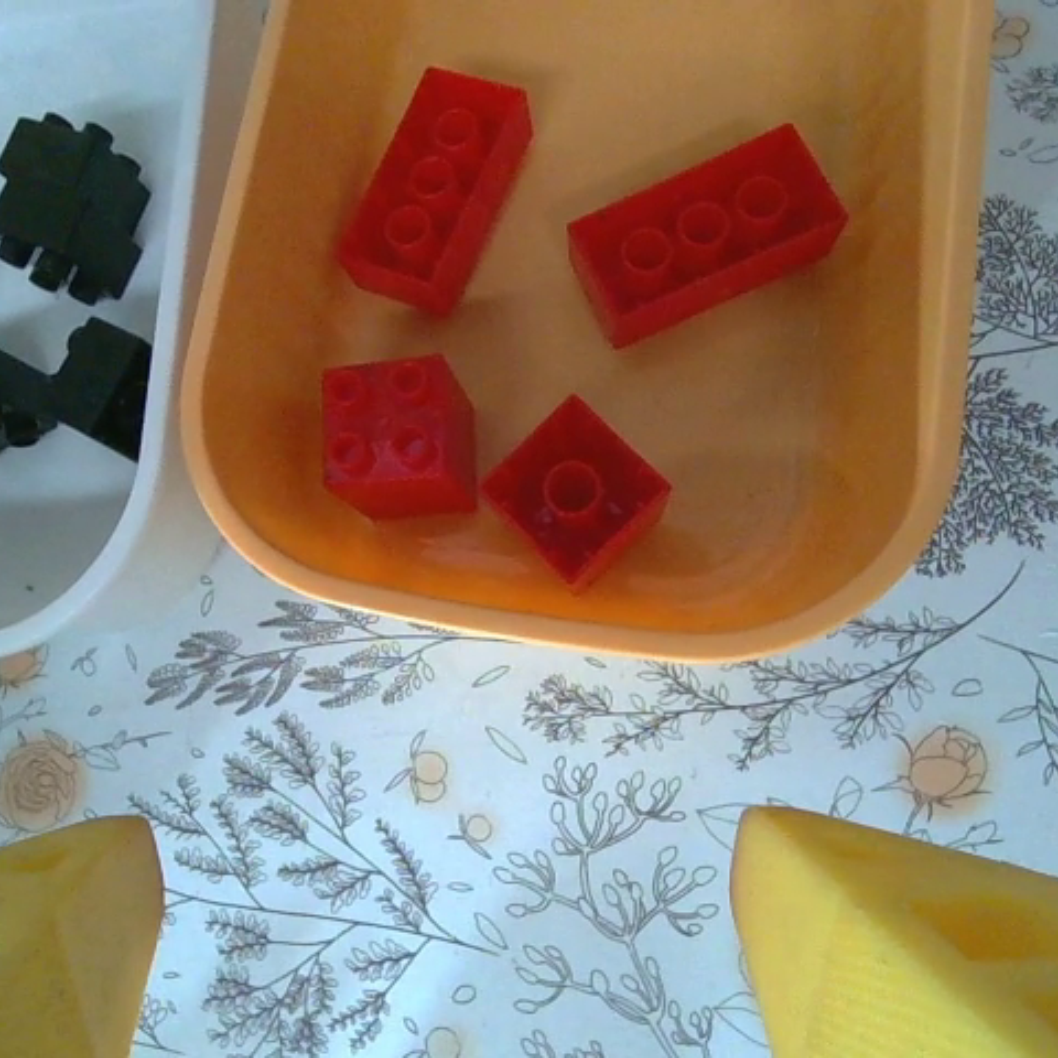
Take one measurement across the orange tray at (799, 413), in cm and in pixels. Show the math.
Physical span ≈ 16.1 cm
Edges: (208, 284), (966, 340)
Span in the image = √((966 - 208)² + (340 - 284)²) = 760 px
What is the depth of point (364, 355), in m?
0.258
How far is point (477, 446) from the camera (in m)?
0.245
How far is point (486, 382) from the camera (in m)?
0.249
